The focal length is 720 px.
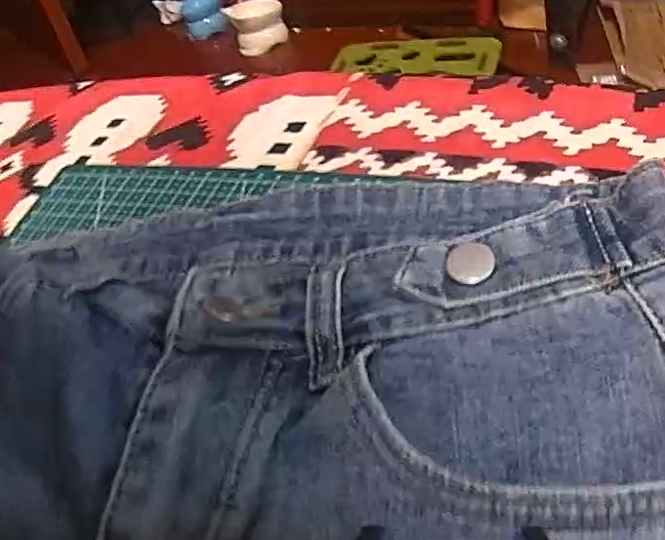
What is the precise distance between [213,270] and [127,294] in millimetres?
35

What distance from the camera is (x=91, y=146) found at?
1.381 feet

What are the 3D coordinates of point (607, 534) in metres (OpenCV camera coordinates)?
(0.072, 0.069, 0.172)

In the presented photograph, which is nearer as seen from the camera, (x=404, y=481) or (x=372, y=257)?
(x=404, y=481)

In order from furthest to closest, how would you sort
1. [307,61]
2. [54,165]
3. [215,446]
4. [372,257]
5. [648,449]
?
[307,61]
[54,165]
[372,257]
[215,446]
[648,449]

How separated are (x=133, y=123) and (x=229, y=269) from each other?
0.190 metres

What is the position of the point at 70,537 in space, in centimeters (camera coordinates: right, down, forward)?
(-8.8, 8.3, 21.4)

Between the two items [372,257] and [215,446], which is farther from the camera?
[372,257]

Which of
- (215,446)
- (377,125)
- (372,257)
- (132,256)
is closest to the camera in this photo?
(215,446)

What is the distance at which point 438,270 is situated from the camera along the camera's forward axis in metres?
0.251

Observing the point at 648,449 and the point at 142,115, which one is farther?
the point at 142,115

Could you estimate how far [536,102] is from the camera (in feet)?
1.096

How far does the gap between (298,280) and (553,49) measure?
1.089 meters

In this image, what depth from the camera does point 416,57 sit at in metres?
1.228

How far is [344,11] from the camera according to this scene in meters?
1.488

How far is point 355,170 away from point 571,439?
0.586ft

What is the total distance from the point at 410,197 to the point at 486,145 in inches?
2.19

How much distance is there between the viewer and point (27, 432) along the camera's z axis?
0.236m

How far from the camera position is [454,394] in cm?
21.5

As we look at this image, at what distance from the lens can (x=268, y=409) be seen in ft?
0.747

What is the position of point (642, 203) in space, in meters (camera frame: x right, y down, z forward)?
(0.109, -0.026, 0.243)

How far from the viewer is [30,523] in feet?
0.721

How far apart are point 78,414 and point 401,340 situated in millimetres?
109
